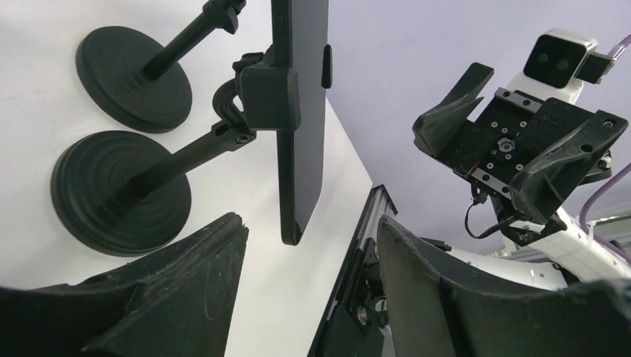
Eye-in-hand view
> Tell me how far into the scene the spot at pixel (268, 122) sits, measured from the camera.
0.134 m
> Checking: how far is the spot at pixel (334, 237) from my camera right now?
0.565 m
> The spot at pixel (282, 249) vs the spot at pixel (5, 163): how much deeper into the scene is the first?
0.216 m
> depth of the spot at pixel (435, 147)
0.303 m
> The spot at pixel (435, 147) and the spot at pixel (268, 122): distance?
0.213 m
